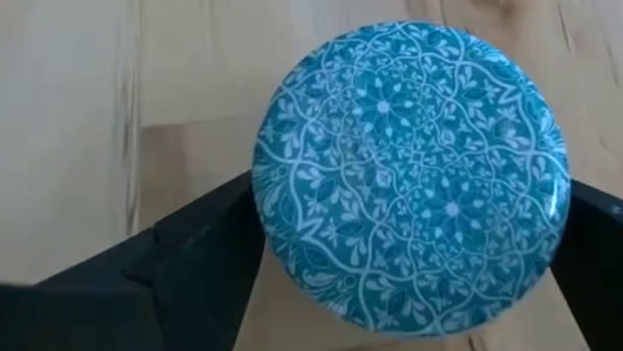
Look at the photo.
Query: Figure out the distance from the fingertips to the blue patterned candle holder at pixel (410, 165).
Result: approx. 0.035 m
